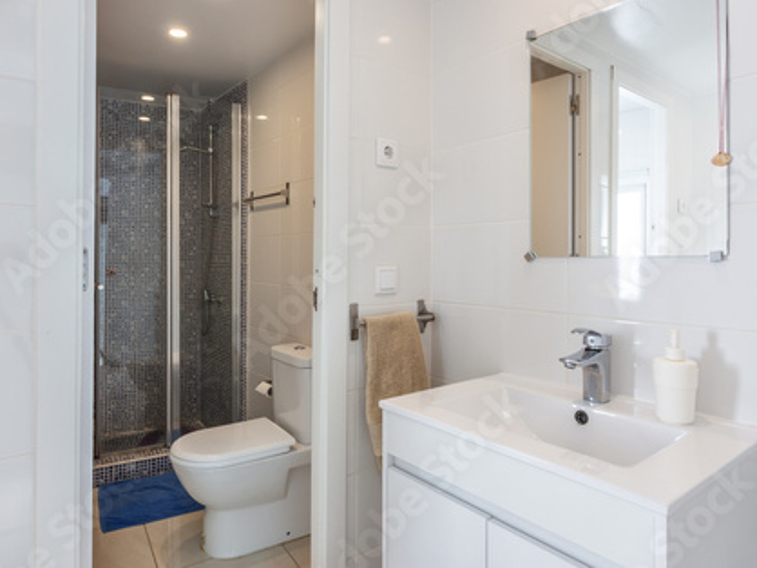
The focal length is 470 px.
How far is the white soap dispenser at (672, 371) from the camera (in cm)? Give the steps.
Edge pixels: (675, 329), (675, 424)
Actual size ≈ 19.3 cm
Apparent size = 424 − 329 = 95 px
Distance from the camera = focal length × actual size / apparent size = 470 × 19.3 / 95 = 95.5 cm
